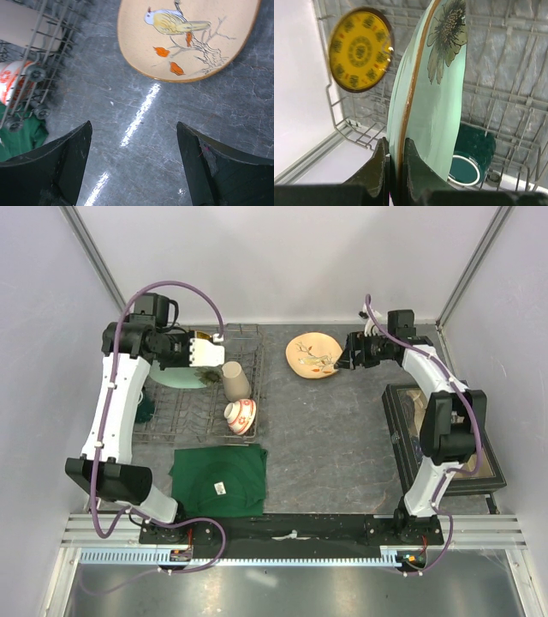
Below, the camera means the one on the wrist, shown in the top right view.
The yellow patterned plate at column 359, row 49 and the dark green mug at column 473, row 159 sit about 11.0 in from each other.
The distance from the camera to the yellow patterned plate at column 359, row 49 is 16.0 in.
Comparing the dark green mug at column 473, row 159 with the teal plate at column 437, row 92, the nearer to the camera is the teal plate.
